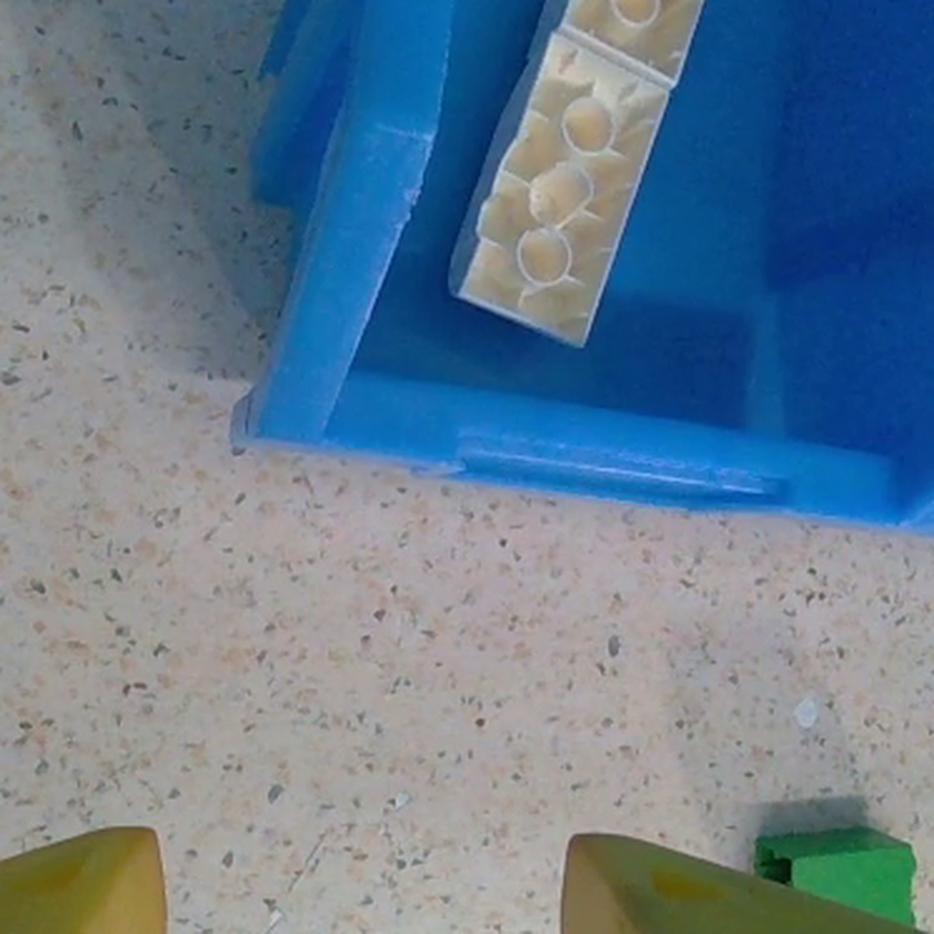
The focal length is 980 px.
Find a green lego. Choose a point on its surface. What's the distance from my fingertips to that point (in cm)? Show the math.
Where the fingertips would meet: at (361, 885), depth ≈ 9.3 cm
Green lego: at (857, 867), depth ≈ 25.7 cm
Forward = object depth - fingertip depth = 25.7 - 9.3 = 16.4 cm
Right of the fingertips ≈ 13.4 cm
Down from the fingertips ≈ 5.6 cm
Straight-line distance = sqrt(forward^2 + right^2 + down^2) = sqrt(16.4^2 + 13.4^2 + 5.6^2) = 21.9 cm
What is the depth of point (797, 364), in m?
0.241
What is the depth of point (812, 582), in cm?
27.0
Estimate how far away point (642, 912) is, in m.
0.072
